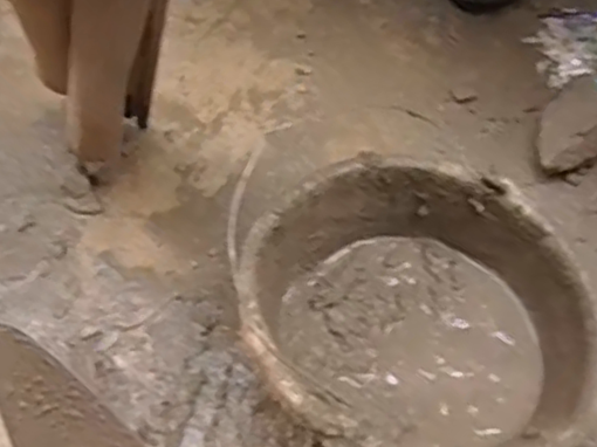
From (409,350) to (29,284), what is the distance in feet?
1.096

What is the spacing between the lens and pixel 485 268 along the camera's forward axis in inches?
23.28

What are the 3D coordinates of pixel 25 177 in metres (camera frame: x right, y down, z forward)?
(-0.259, -0.045, 0.724)

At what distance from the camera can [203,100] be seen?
30.54 inches

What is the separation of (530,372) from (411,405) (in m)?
0.092

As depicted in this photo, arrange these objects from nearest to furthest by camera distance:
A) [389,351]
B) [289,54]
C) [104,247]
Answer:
[389,351], [104,247], [289,54]

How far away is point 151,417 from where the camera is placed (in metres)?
0.613

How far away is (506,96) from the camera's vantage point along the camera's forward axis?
2.585 ft

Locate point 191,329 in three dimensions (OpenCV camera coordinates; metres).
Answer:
(-0.090, 0.088, 0.648)

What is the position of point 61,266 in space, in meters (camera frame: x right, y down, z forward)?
(-0.209, 0.037, 0.679)

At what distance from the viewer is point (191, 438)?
0.603 metres

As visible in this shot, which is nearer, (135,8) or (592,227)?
(135,8)

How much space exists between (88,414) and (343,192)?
1.007 feet

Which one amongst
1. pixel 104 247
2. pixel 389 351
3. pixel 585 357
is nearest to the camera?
pixel 585 357

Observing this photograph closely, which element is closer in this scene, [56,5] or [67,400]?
[67,400]

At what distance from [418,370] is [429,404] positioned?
0.028 m

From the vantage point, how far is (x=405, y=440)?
20.19 inches

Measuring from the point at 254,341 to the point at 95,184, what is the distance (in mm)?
308

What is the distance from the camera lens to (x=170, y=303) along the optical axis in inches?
25.97

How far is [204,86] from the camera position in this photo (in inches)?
30.82

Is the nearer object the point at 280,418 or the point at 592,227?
the point at 280,418

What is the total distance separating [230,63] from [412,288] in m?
0.346

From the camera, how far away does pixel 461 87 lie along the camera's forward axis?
788mm
